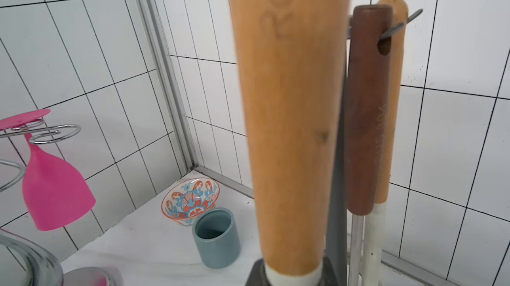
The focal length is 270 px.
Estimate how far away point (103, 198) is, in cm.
62.5
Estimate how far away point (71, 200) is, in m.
0.44
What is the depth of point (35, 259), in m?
0.38
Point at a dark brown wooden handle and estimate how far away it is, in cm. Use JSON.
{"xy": [366, 90], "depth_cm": 13.3}
